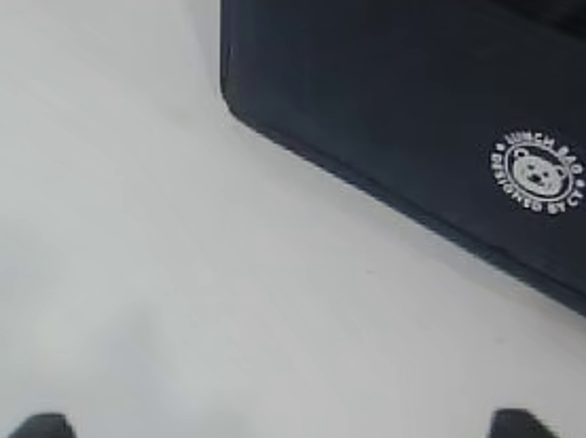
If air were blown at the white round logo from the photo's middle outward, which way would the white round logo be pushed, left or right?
right
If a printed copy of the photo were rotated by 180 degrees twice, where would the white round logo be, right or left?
right
